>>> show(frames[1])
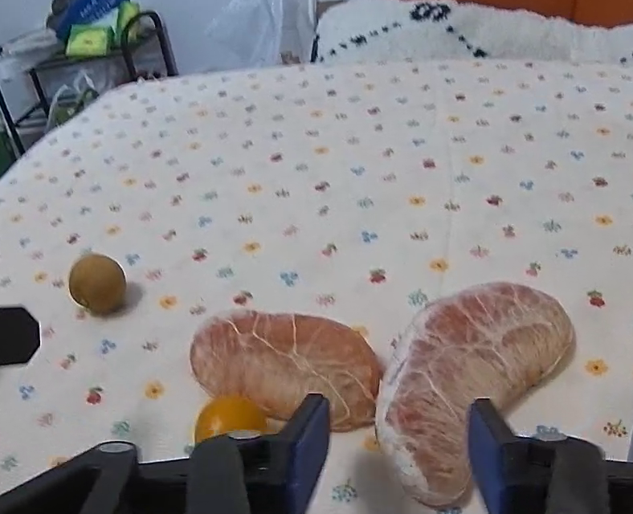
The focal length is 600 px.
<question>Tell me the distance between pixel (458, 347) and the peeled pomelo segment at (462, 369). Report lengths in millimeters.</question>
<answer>8 millimeters.</answer>
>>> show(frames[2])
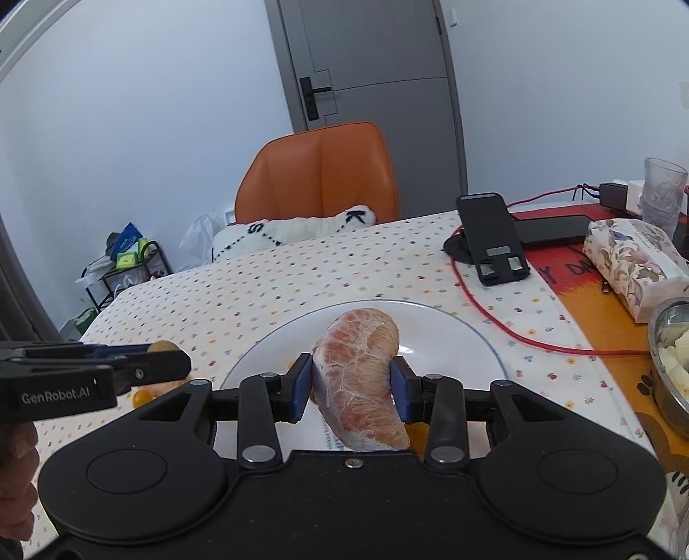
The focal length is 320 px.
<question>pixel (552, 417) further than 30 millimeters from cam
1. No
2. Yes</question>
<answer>2</answer>
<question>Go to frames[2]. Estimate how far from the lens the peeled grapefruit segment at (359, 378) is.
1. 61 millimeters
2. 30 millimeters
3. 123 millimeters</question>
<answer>3</answer>
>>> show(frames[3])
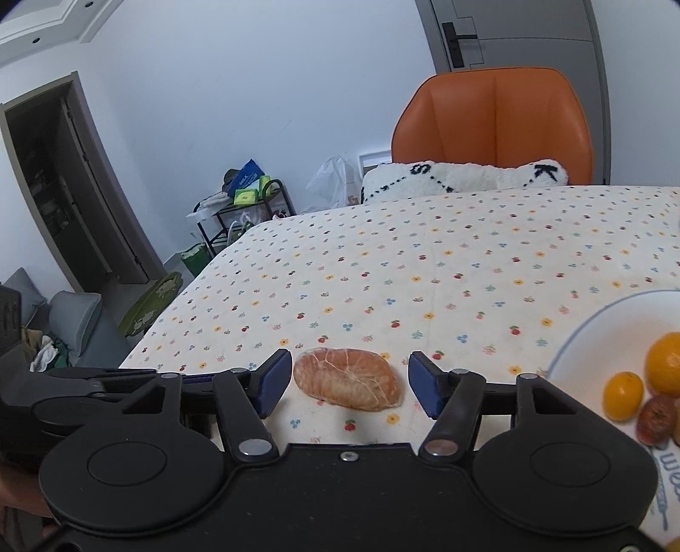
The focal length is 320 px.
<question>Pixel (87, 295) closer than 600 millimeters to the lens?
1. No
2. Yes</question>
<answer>1</answer>
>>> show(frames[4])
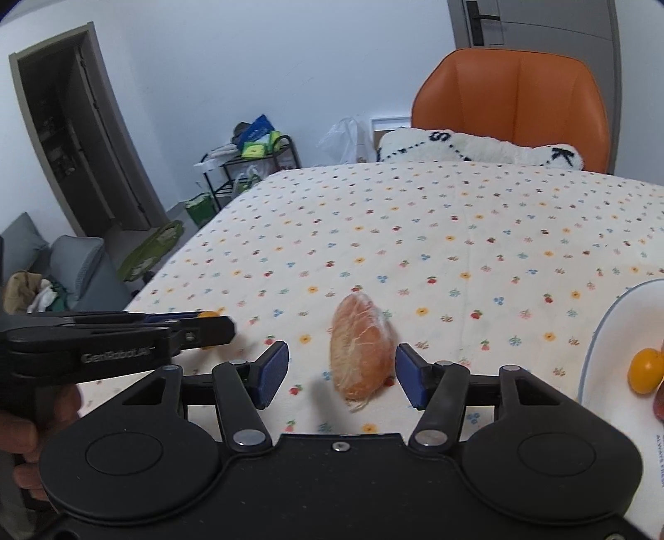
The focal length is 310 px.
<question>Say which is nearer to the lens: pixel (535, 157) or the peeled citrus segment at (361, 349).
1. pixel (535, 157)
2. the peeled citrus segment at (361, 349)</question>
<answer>2</answer>
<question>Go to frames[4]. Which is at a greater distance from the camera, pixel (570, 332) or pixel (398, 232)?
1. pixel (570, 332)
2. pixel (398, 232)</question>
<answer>2</answer>
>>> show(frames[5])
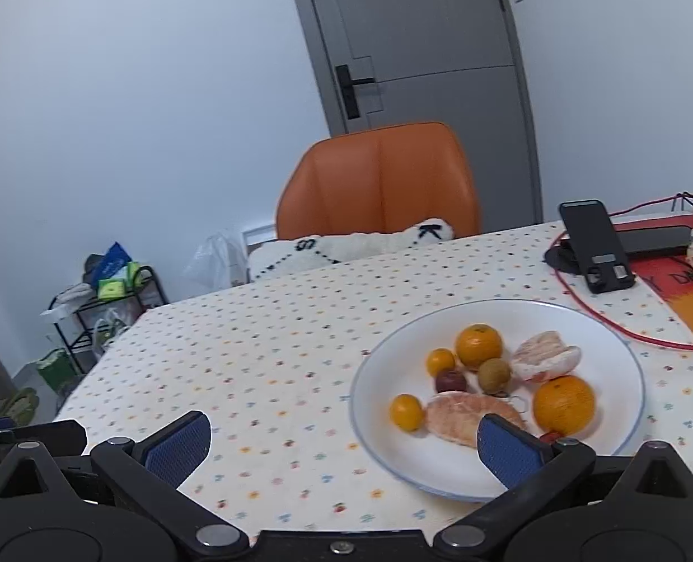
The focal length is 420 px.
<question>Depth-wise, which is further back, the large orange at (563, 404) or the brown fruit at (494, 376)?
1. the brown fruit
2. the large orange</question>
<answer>1</answer>
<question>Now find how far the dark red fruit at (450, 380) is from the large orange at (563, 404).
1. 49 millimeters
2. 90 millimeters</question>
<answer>2</answer>
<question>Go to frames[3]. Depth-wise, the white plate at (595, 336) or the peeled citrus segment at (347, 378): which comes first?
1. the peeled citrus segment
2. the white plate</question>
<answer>2</answer>
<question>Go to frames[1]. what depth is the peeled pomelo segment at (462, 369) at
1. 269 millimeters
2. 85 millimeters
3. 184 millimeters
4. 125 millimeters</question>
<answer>3</answer>
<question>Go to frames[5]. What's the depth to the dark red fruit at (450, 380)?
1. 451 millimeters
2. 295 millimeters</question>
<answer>2</answer>
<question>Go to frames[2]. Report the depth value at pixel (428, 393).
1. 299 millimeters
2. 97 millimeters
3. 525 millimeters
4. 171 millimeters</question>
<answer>2</answer>
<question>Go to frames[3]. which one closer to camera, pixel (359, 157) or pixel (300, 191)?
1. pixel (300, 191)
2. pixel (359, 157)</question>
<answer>2</answer>
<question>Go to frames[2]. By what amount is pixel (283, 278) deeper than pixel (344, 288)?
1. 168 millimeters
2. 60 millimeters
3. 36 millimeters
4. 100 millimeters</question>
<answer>2</answer>
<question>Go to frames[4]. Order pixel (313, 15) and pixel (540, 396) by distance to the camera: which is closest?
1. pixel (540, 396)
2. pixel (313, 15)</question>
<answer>1</answer>
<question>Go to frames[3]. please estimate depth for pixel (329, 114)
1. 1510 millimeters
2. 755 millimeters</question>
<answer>1</answer>
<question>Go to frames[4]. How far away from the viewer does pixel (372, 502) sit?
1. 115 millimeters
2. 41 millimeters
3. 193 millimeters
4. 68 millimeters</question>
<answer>2</answer>
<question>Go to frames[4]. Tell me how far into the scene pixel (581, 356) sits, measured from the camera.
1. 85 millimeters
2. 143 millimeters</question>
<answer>2</answer>
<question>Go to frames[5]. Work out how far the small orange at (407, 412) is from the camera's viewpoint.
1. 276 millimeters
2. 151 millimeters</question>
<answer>1</answer>
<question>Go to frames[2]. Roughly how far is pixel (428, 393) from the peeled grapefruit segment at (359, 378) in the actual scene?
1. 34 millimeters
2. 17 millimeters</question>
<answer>1</answer>
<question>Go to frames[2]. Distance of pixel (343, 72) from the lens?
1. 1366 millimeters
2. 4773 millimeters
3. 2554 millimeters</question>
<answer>1</answer>
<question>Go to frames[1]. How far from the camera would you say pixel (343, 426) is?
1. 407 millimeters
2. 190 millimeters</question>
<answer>2</answer>
